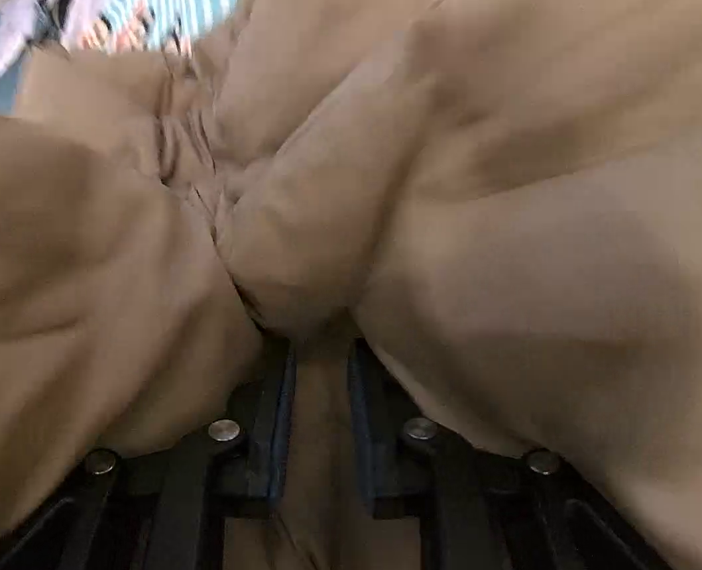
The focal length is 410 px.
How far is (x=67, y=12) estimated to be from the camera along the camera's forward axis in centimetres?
52.0

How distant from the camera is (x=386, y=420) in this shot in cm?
8.2

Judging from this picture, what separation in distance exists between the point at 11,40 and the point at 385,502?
1.44m

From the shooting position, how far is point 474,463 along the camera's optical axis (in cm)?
6.6

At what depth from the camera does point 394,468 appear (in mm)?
70

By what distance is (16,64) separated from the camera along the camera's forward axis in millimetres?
588

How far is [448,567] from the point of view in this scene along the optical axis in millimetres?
46

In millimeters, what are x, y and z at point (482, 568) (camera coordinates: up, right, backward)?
(-40, 19, -45)

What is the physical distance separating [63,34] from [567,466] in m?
0.88

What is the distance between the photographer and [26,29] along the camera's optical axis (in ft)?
2.26

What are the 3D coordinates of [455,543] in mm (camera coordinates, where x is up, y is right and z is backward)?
(-38, 16, -50)

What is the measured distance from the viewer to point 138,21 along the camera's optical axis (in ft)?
0.98

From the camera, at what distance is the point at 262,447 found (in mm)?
74

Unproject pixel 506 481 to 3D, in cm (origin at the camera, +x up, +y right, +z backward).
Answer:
(-3.6, 2.8, -6.4)
